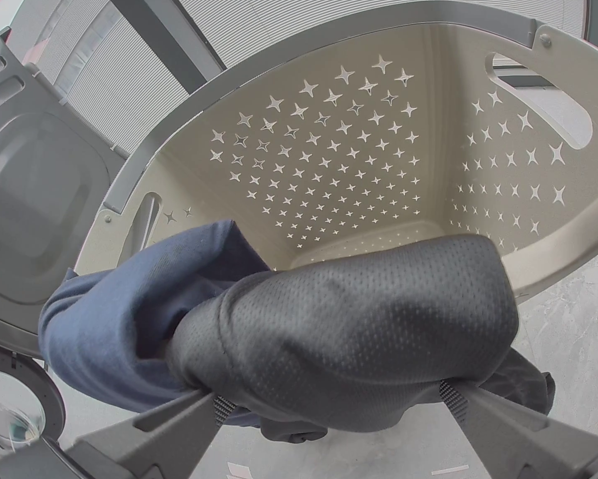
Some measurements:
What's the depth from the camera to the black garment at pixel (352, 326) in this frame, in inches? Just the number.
1.9
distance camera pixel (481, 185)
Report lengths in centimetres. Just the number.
18.9
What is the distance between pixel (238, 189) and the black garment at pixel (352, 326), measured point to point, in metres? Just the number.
0.306
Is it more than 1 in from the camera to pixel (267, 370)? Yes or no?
Yes
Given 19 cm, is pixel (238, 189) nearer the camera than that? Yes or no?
No
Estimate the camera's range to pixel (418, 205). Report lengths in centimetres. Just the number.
34.4
